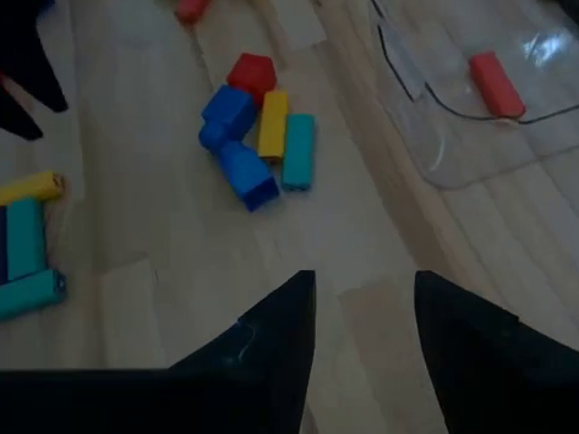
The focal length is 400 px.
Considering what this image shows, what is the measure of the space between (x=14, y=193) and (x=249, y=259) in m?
0.22

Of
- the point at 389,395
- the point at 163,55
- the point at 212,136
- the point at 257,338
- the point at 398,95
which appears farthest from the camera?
the point at 163,55

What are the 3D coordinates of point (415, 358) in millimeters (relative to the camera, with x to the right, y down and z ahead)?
(91, 103, 278)

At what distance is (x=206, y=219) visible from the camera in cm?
35.5

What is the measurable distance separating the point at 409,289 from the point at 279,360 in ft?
0.84

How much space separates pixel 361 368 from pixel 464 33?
355 millimetres

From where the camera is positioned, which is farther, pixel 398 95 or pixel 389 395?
pixel 398 95

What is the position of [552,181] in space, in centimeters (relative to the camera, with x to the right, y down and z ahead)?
(22.6, -3.1, 31.8)

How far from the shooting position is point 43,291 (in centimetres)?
33.1

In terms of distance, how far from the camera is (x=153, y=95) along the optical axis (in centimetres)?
42.9

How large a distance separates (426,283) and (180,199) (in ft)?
0.99

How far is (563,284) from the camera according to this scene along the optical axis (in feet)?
0.92

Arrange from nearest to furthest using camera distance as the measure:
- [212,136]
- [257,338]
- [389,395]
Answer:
[257,338], [389,395], [212,136]

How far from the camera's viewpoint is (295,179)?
342 mm

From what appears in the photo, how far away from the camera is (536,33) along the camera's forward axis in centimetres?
39.1

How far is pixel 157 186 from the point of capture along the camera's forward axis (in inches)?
14.86

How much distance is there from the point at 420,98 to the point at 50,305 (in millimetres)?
373

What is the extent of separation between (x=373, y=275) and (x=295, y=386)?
24.1 cm

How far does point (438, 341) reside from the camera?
0.275 ft

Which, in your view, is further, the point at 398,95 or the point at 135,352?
the point at 398,95

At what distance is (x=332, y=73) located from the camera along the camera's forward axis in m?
0.41

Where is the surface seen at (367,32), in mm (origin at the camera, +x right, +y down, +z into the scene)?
(86, -201, 425)

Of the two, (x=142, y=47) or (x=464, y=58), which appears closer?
(x=464, y=58)
